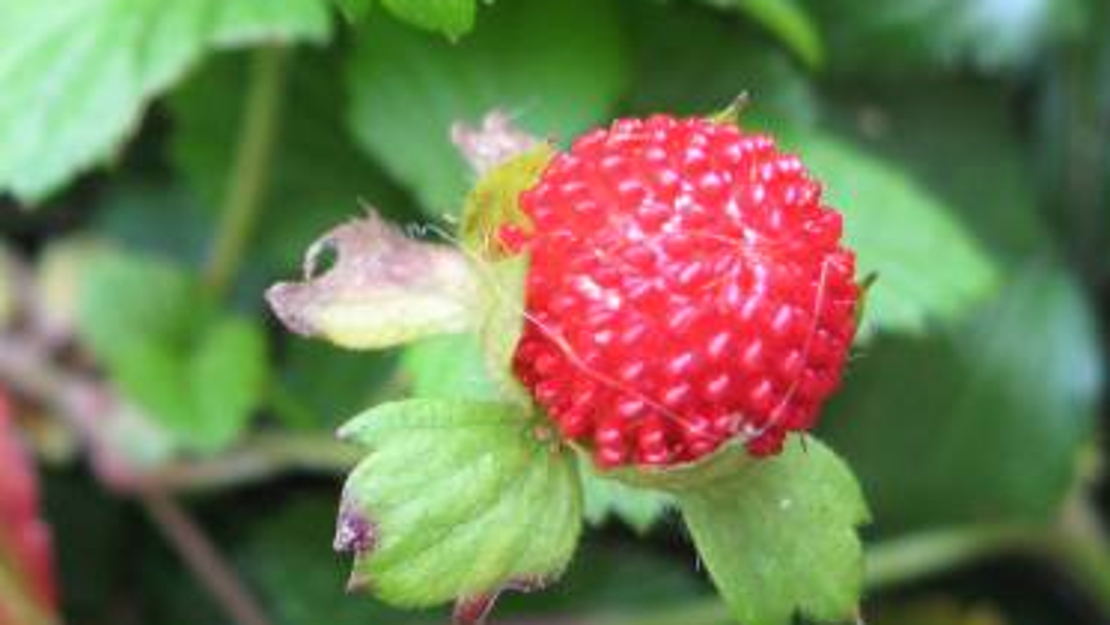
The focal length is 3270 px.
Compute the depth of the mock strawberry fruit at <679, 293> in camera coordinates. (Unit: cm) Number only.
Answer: 10.8
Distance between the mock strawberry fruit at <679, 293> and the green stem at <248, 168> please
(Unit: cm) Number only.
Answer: 4.2
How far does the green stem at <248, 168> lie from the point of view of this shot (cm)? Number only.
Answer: 14.7
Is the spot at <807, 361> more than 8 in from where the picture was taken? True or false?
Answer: False
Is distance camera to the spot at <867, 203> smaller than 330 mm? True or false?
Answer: True
